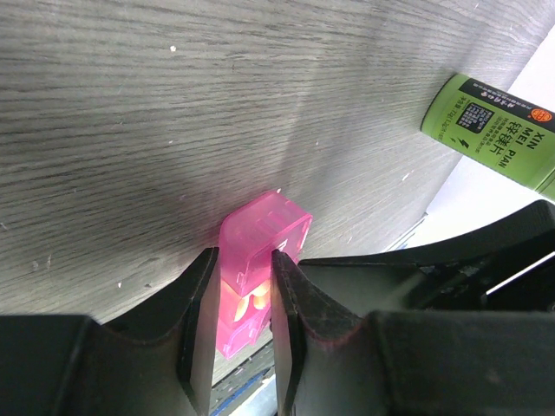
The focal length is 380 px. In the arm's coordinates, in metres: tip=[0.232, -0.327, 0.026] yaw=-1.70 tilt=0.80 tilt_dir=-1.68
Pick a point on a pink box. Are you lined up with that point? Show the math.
Pink box: at (268, 225)
Where the gripper would land if lowered straight down: (240, 254)
Error right in the image ≈ 0.012 m
Error up in the image ≈ 0.012 m
Image right, in the arm's axes = (cos(yaw), sin(yaw)) = (cos(-1.70), sin(-1.70)) = (-0.129, -0.992)
Image up, in the arm's axes = (-sin(yaw), cos(yaw)) = (0.992, -0.129)
Move = error right × image right + error up × image up = 0.012 × (-0.129, -0.992) + 0.012 × (0.992, -0.129) = (0.010, -0.013) m
Target = tip + move = (0.232, -0.327) + (0.010, -0.013) = (0.242, -0.340) m
Length of the move = √(0.010² + (-0.013)²) = 0.016 m
Lined up (within 0.02 m)? 0.016 < 0.02, so yes
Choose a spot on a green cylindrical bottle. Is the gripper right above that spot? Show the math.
Green cylindrical bottle: at (523, 140)
Where the gripper would land if lowered straight down: (240, 254)
Error right in the image ≈ 0.201 m
Error up in the image ≈ -0.026 m (measured in the arm's xy plane; from this camera angle, the point appears above the landing spot)
Image right, in the arm's axes = (cos(yaw), sin(yaw)) = (cos(-1.70), sin(-1.70)) = (-0.129, -0.992)
Image up, in the arm's axes = (-sin(yaw), cos(yaw)) = (0.992, -0.129)
Move = error right × image right + error up × image up = 0.201 × (-0.129, -0.992) + (-0.026) × (0.992, -0.129) = (-0.052, -0.196) m
Target = tip + move = (0.232, -0.327) + (-0.052, -0.196) = (0.180, -0.523) m
Length of the move = √((-0.052)² + (-0.196)²) = 0.203 m
Lined up (within 0.02 m)? 0.203 ≥ 0.02, so no
